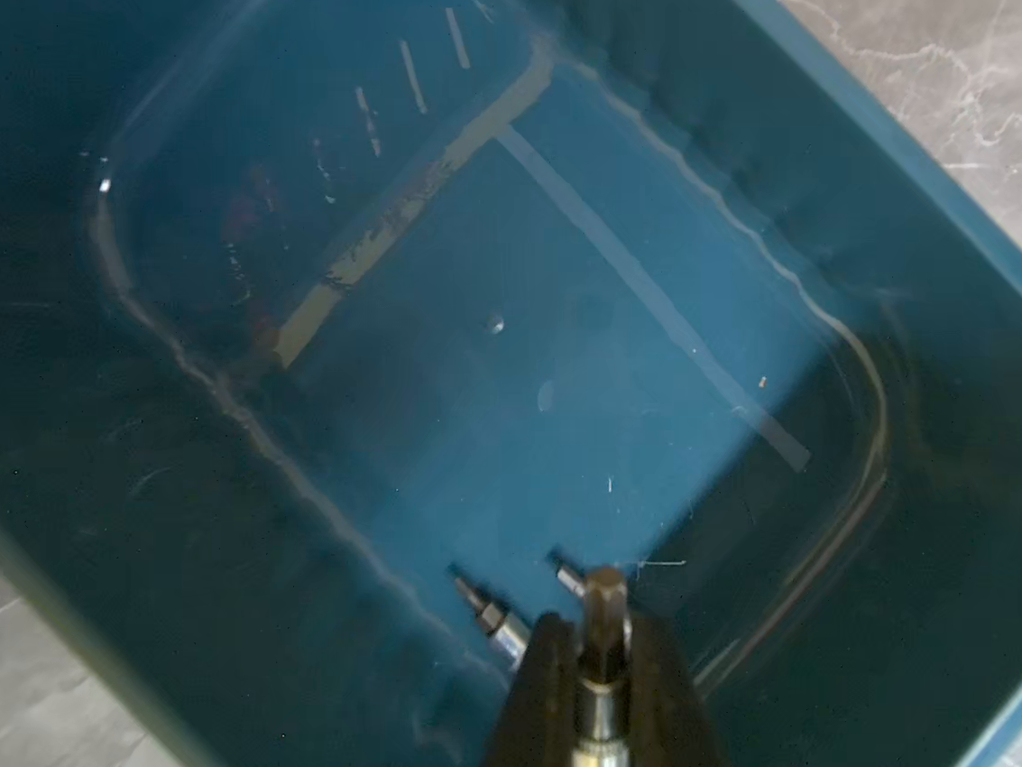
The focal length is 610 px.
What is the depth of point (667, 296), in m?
0.172
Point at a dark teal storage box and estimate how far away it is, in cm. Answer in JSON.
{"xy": [344, 229], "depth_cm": 17.3}
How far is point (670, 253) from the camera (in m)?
0.172
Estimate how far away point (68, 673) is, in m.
0.175
